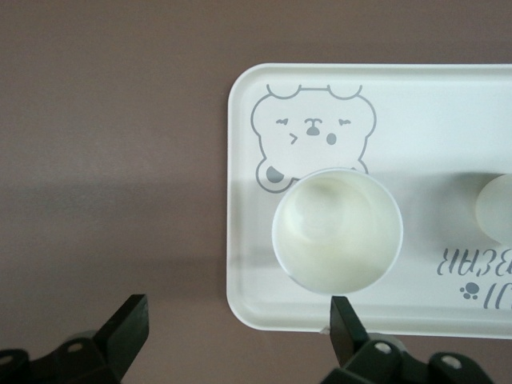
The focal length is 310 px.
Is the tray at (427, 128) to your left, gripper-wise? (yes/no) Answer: no
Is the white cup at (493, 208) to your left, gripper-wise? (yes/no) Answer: no
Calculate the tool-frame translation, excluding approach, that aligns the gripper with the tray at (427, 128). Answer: right: 5.9 inches, up: 4.3 inches
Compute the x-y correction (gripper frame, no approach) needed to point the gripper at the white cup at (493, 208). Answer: right: 7.5 inches, up: 1.8 inches
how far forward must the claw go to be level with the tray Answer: approximately 4.0 inches
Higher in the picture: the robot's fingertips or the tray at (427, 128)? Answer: the tray at (427, 128)
